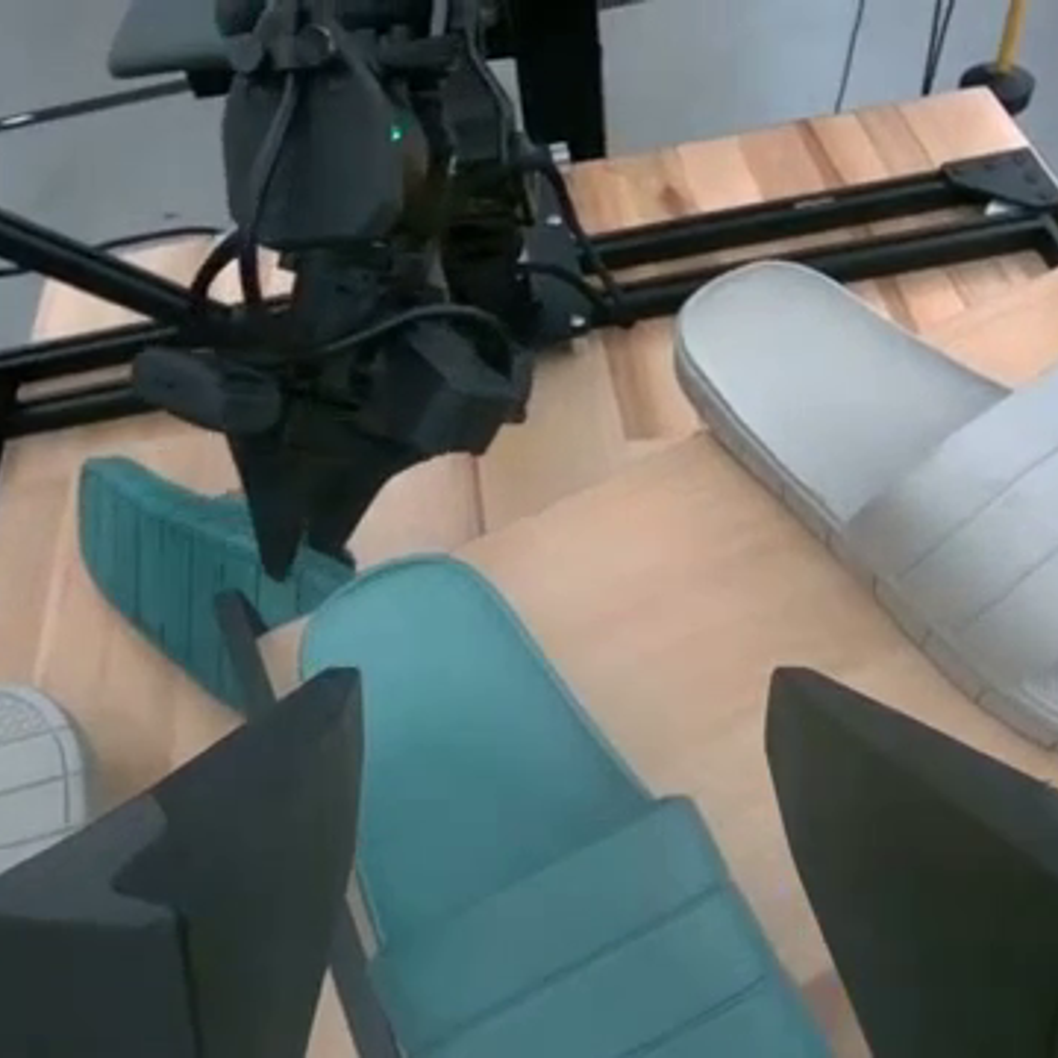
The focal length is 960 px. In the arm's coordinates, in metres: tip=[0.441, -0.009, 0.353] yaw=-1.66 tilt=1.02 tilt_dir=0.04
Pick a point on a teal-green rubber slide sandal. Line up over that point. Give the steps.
Teal-green rubber slide sandal: at (559, 912)
Spot straight below the gripper: (656, 992)
Gap right in the picture ~ -0.022 m
Gap up in the picture ~ 0.018 m
Picture right, in the arm's axes = (cos(yaw), sin(yaw)) = (cos(-1.66), sin(-1.66)) = (-0.089, -0.996)
Picture up, in the arm's axes = (-sin(yaw), cos(yaw)) = (0.996, -0.089)
Move = gap right * picture right + gap up * picture up = -0.022 * (-0.089, -0.996) + 0.018 * (0.996, -0.089) = (0.020, 0.020) m
New position = tip + move = (0.441, -0.009) + (0.020, 0.020) = (0.461, 0.011) m
Distance to move = sqrt(0.020**2 + 0.020**2) = 0.028 m
Already lined up (within 0.02 m)? 0.028 >= 0.02, so no
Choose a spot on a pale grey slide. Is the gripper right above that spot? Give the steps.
Pale grey slide: at (1021, 509)
Spot straight below the gripper: (656, 992)
Gap right in the picture ~ 0.126 m
Gap up in the picture ~ 0.134 m
Picture right, in the arm's axes = (cos(yaw), sin(yaw)) = (cos(-1.66), sin(-1.66)) = (-0.089, -0.996)
Picture up, in the arm's axes = (-sin(yaw), cos(yaw)) = (0.996, -0.089)
Move = gap right * picture right + gap up * picture up = 0.126 * (-0.089, -0.996) + 0.134 * (0.996, -0.089) = (0.122, -0.137) m
New position = tip + move = (0.441, -0.009) + (0.122, -0.137) = (0.563, -0.146) m
Distance to move = sqrt(0.122**2 + (-0.137)**2) = 0.183 m
Lined up (within 0.02 m)? 0.183 >= 0.02, so no
